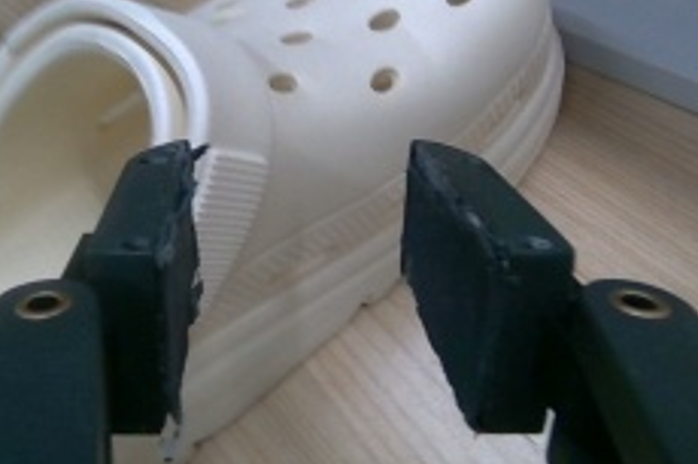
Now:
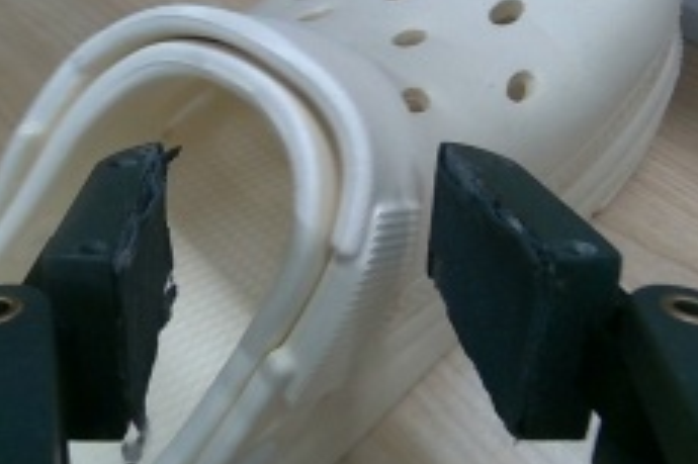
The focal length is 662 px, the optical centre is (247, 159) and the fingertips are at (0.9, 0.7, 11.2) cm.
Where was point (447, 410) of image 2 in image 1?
[333, 382]
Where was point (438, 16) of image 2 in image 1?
[326, 22]
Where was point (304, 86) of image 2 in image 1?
[171, 62]
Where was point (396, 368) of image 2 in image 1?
[274, 340]
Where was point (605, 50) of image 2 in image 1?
[470, 57]
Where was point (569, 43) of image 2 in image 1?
[433, 48]
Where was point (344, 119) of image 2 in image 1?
[192, 87]
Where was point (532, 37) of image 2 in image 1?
[401, 42]
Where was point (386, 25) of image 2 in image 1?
[281, 28]
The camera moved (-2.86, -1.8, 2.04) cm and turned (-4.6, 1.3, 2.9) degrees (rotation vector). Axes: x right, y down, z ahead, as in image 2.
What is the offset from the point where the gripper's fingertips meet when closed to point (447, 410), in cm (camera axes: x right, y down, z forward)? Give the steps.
Same point in image 1: (333, 382)
Lens distortion: small
With the camera's turn undone = (333, 382) rotated by (4.6, -1.3, -2.9) degrees = (326, 320)
Disparity in x = 326 - 447 = -121 px
Pixels from centre = 326 - 247 = 79 px
Depth = (focal length × move right - pixels from centre × move ahead) / disparity = (662 × (-2.86) - 79 × 2.04) / (-121) = (-1893.32 - 161.16) / (-121) = -2054.48 / (-121) = 17.0 cm
Right of the camera = (x - centre x) × depth / focal length = (447 - 247) × 17.0 / 662 = 5.1 cm
Down from the camera = (y - centre y) × depth / focal length = (410 - 159) × 17.0 / 662 = 6.4 cm
Offset = (right, down, depth) - fingertips = (5.1, 6.4, 17.0) - (0.9, 0.7, 11.2) = (4.2, 5.7, 5.8) cm
Between the fingers? no
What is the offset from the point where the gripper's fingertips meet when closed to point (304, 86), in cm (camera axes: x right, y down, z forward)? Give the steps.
Same point in image 1: (171, 62)
Lens distortion: small
With the camera's turn undone = (171, 62) rotated by (4.6, -1.3, -2.9) degrees = (148, 11)
Disparity in x = 148 - 304 = -156 px
Pixels from centre = 148 - 247 = -99 px
Depth = (focal length × move right - pixels from centre × move ahead) / disparity = (662 × (-2.86) - (-99) × 2.04) / (-156) = (-1893.32 - (-201.96)) / (-156) = -1691.36 / (-156) = 10.8 cm
Right of the camera = (x - centre x) × depth / focal length = (304 - 247) × 10.8 / 662 = 0.9 cm
Down from the camera = (y - centre y) × depth / focal length = (86 - 159) × 10.8 / 662 = -1.2 cm
Offset = (right, down, depth) - fingertips = (0.9, -1.2, 10.8) - (0.9, 0.7, 11.2) = (0.0, -1.9, -0.4) cm
Between the fingers? no
